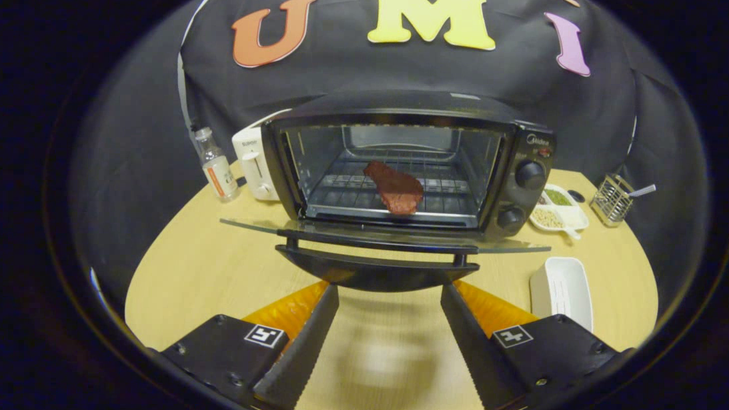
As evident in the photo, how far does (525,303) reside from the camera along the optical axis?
0.187 m

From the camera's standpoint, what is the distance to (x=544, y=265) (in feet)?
0.605

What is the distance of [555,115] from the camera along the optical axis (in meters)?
0.406

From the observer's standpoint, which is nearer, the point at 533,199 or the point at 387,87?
the point at 533,199

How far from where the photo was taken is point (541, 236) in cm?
27.2

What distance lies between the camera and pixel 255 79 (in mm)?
494

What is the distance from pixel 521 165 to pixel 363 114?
180 mm

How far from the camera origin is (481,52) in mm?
364

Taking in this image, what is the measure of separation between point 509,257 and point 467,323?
0.777 feet

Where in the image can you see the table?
(179,275)

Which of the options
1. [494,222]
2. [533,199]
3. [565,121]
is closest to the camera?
[533,199]

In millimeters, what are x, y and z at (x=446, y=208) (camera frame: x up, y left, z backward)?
(-6, -115, -289)

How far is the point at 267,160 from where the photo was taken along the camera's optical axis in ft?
0.844

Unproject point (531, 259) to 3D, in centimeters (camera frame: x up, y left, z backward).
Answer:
(-9.9, -24.7, -24.0)

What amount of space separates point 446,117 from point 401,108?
0.047m

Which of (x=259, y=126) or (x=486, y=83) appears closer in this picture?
(x=259, y=126)

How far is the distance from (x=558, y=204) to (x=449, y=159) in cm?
26.8

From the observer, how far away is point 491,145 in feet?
0.703
